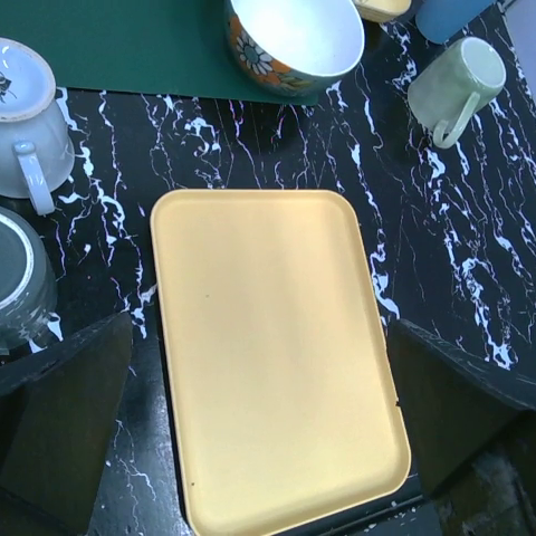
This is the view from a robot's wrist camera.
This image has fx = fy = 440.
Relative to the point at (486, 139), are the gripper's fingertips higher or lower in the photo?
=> lower
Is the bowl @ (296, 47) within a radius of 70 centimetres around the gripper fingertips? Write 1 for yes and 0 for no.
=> 1
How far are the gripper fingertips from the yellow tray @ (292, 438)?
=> 27.5 centimetres
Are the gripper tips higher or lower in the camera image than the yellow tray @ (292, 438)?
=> higher
